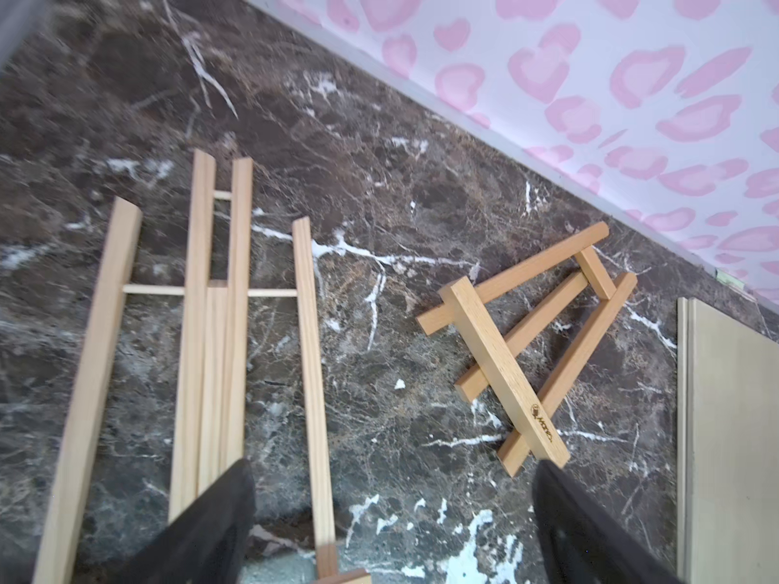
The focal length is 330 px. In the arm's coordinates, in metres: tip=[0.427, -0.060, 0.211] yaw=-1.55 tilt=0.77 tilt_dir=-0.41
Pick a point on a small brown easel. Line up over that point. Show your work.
Small brown easel: at (528, 408)
Spot straight below the gripper: (307, 407)
Gap right in the picture ≈ 0.193 m
Gap up in the picture ≈ -0.007 m
Picture right, in the arm's axes = (cos(yaw), sin(yaw)) = (cos(-1.55), sin(-1.55)) = (0.021, -1.000)
Picture up, in the arm's axes = (-sin(yaw), cos(yaw)) = (1.000, 0.021)
Move = gap right × picture right + gap up × picture up = 0.193 × (0.021, -1.000) + (-0.007) × (1.000, 0.021) = (-0.003, -0.193) m
Goal = tip + move = (0.427, -0.060) + (-0.003, -0.193) = (0.424, -0.253) m
Length of the move = √((-0.003)² + (-0.193)²) = 0.193 m
Lined up before moving (within 0.02 m)? 0.193 ≥ 0.02, so no
